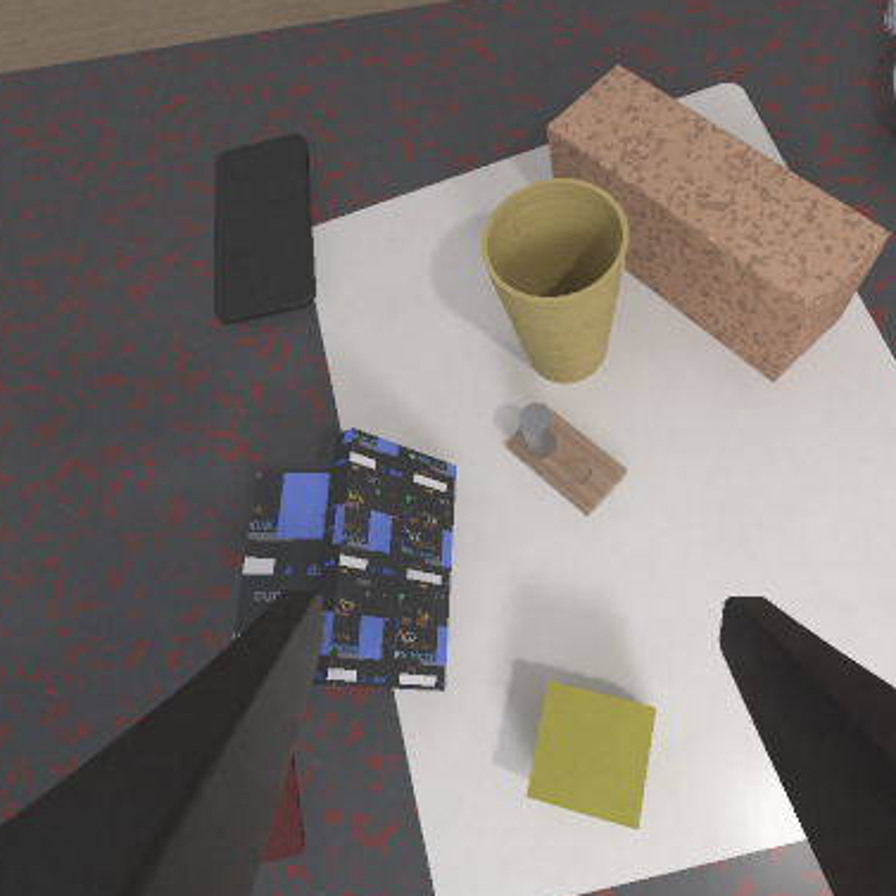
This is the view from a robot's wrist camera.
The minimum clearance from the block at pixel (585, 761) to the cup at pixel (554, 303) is 0.171 m.
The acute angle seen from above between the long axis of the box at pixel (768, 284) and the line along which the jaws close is 48°.
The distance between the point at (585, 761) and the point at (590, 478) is 0.153 m.
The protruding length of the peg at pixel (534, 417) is 0.043 m.
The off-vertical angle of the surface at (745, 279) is 1°.
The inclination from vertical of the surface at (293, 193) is 88°.
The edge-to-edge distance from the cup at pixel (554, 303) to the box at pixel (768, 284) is 0.032 m.
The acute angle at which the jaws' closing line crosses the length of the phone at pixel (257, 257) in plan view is 82°.
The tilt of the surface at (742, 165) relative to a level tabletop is 0°.
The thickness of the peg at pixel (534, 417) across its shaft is 0.017 m.
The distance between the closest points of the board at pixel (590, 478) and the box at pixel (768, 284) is 0.099 m.
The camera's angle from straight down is 23°.
